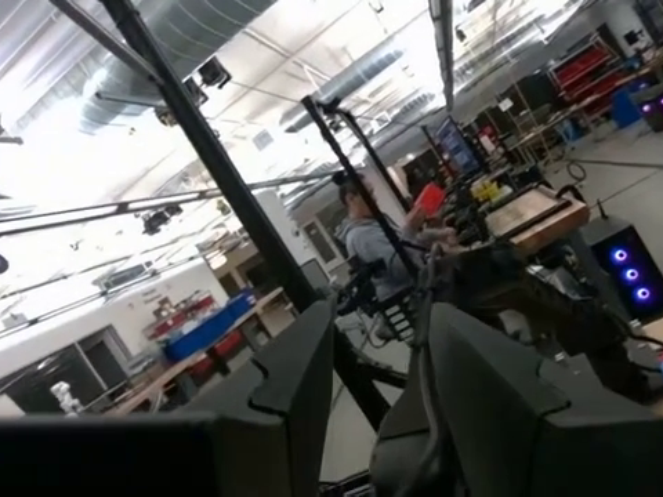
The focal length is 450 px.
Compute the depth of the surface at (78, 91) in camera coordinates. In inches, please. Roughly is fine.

99 in

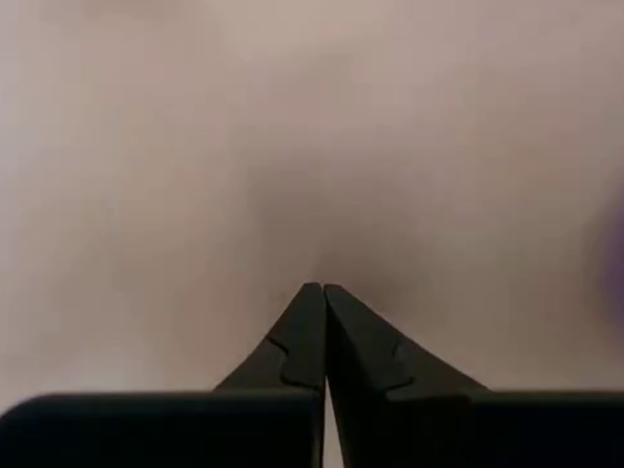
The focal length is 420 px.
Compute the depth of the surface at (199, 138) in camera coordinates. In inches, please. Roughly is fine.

4 in

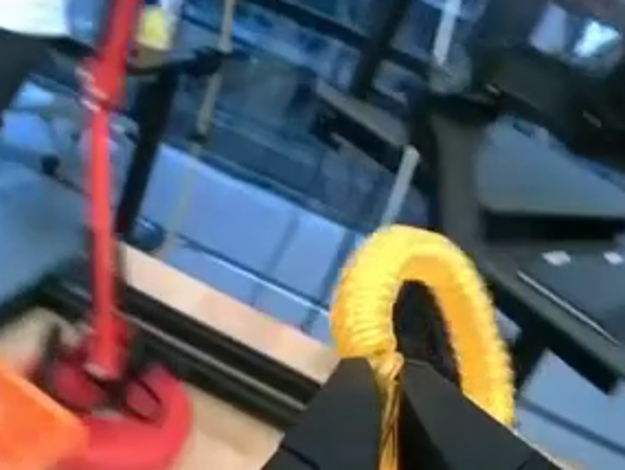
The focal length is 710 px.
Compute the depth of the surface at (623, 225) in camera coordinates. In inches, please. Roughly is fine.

47 in

